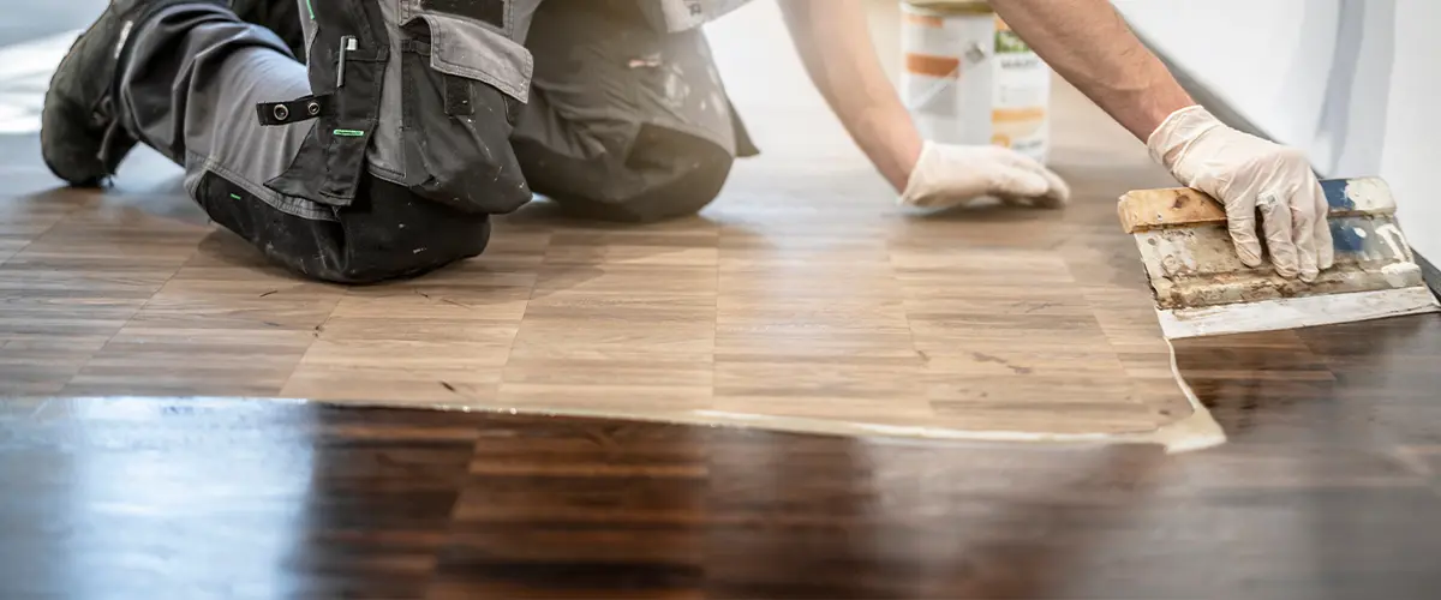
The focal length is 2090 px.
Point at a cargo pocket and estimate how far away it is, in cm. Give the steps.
Location: (462, 113)
Opposite edges: (449, 16), (476, 211)
Size in the image = √((476 − 449)² + (211 − 16)²) = 197 px
Physical size ≈ 14.9 cm
Depth = focal length × physical size ÷ size in the image = 2090 × 14.9 ÷ 197 = 158.1 cm
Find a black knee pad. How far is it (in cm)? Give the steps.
Location: (351, 233)
Opposite edges: (201, 204), (485, 243)
Size in the image = √((485 − 201)² + (243 − 204)²) = 287 px
Physical size ≈ 22.5 cm
Depth = focal length × physical size ÷ size in the image = 2090 × 22.5 ÷ 287 = 163.9 cm
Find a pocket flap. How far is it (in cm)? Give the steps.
Location: (480, 55)
Opposite edges: (417, 16), (528, 81)
Size in the image = √((528 − 417)² + (81 − 16)²) = 129 px
Physical size ≈ 9.8 cm
Depth = focal length × physical size ÷ size in the image = 2090 × 9.8 ÷ 129 = 158.8 cm
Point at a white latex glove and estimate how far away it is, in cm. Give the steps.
Location: (1251, 189)
Opposite edges: (1169, 117), (1332, 261)
Size in the image = √((1332 − 1169)² + (261 − 117)²) = 217 px
Physical size ≈ 16.2 cm
Depth = focal length × physical size ÷ size in the image = 2090 × 16.2 ÷ 217 = 156.0 cm
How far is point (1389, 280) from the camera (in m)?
1.575
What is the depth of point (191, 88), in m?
1.712
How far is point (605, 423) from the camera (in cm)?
138.8
